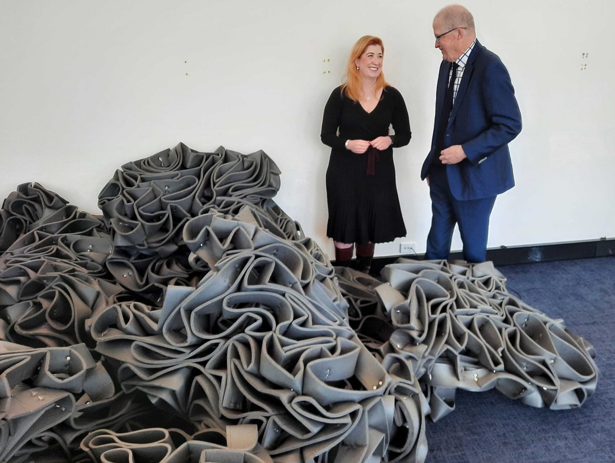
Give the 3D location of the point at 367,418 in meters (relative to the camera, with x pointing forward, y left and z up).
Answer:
(1.50, -0.19, -0.61)

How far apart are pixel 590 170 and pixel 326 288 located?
273cm

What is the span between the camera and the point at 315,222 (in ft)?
10.9

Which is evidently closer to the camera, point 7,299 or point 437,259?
point 7,299

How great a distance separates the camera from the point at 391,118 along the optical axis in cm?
292

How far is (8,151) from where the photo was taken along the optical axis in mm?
2902

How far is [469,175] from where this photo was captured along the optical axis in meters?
2.49

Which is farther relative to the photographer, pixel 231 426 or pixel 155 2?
pixel 155 2

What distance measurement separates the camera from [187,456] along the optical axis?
4.13 feet

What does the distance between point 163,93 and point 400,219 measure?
5.59 ft

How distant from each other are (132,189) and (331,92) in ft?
4.51

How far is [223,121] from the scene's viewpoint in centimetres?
301

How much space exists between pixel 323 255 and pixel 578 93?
2.42 metres

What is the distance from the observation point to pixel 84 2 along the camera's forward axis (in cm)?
267

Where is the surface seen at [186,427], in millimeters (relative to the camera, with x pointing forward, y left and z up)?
(1661, 434, -703)

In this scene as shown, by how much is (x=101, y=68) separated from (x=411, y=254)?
2.44 meters

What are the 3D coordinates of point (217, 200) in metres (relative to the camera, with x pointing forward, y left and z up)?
(2.48, 0.48, 0.16)

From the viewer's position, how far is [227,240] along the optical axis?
1768 millimetres

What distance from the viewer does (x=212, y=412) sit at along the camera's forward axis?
153 cm

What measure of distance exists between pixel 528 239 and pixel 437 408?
208 centimetres

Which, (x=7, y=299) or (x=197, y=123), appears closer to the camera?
(x=7, y=299)

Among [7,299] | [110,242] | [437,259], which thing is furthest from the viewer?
[437,259]

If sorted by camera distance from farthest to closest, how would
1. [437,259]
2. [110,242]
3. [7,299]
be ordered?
[437,259] > [110,242] > [7,299]
